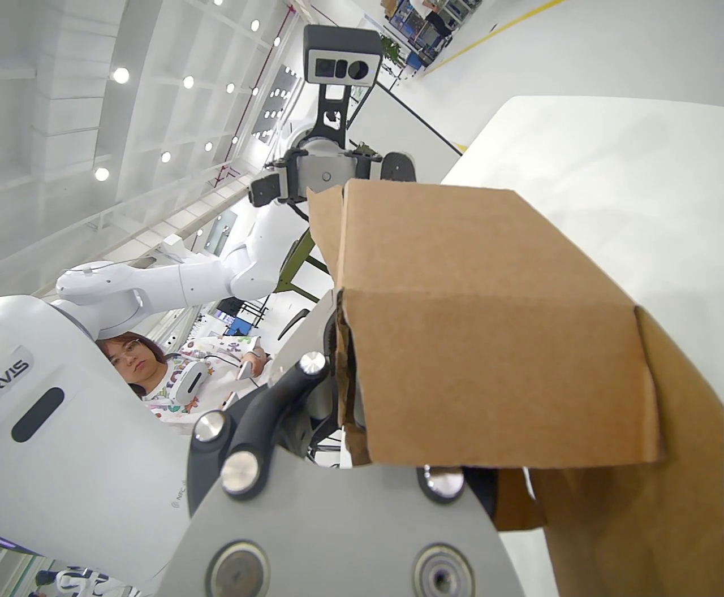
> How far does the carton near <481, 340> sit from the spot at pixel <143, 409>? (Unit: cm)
The distance separating the spot at pixel <143, 409> and the carton near <481, 340> is roughly 54.1 cm.
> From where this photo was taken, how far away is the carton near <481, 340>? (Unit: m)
From the viewpoint of this photo, the carton near <481, 340> is 0.066 m away.
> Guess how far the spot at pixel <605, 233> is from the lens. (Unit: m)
The estimated depth of the spot at pixel <605, 233> from the camera is 0.231 m.
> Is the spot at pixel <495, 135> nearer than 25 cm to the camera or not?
nope
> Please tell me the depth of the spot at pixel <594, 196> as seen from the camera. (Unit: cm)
Relative to the camera, the spot at pixel <594, 196> sits at a depth of 25.6 cm.
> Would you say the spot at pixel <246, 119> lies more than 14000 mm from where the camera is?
nope
